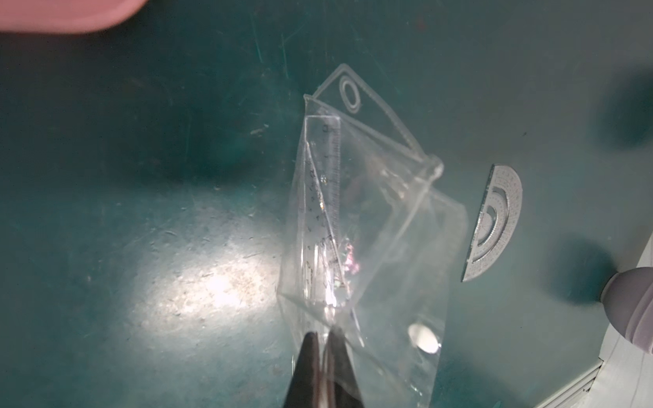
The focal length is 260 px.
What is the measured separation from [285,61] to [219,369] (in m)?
0.156

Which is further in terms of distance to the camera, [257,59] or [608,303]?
[608,303]

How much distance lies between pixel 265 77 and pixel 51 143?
79 mm

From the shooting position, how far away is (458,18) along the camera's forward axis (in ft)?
0.477

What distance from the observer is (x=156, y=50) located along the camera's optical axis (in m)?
0.093

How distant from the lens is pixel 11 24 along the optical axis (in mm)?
73

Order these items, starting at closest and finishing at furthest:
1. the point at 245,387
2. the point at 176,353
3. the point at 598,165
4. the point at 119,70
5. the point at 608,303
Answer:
the point at 119,70, the point at 176,353, the point at 245,387, the point at 598,165, the point at 608,303

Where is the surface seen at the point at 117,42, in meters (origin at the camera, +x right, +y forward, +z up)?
(-0.072, 0.088, 0.052)

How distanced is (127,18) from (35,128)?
0.152 feet

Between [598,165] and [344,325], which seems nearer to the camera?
[344,325]

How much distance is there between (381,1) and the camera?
12.4cm

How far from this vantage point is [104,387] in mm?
122

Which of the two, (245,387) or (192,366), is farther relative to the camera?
(245,387)

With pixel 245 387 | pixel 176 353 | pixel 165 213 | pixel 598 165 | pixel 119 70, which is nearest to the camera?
pixel 119 70

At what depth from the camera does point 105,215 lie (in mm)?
102

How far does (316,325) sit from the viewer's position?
0.543ft

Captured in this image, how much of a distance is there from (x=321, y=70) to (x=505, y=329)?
0.323 metres

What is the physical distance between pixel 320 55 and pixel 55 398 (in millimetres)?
187

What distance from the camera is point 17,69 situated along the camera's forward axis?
7.9cm

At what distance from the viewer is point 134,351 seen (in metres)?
0.123

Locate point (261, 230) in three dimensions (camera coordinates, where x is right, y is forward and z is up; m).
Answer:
(-0.034, 0.133, -0.012)

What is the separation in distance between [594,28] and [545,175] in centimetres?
10.4

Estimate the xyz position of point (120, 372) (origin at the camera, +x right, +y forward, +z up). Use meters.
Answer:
(-0.099, 0.123, -0.076)
